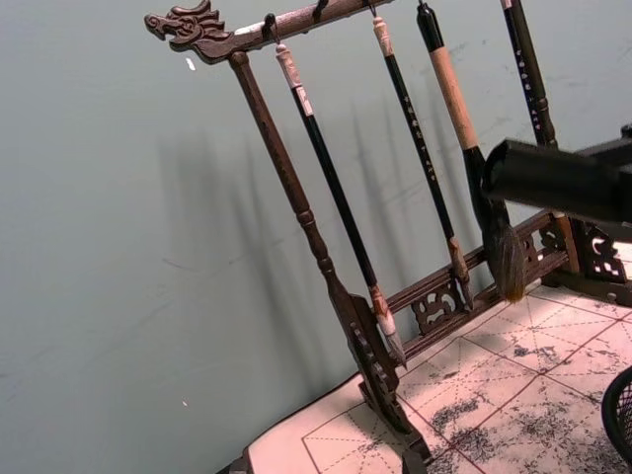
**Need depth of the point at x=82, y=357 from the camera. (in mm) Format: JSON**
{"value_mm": 331}

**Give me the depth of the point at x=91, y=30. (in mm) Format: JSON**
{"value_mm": 296}

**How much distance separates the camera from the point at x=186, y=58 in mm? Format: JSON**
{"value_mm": 319}

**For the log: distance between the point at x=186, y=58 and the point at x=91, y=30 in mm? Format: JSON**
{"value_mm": 70}

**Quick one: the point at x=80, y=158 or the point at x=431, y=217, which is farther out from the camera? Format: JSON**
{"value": "point at x=431, y=217"}

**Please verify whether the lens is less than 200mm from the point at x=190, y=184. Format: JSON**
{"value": false}

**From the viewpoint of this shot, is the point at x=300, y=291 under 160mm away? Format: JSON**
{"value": false}

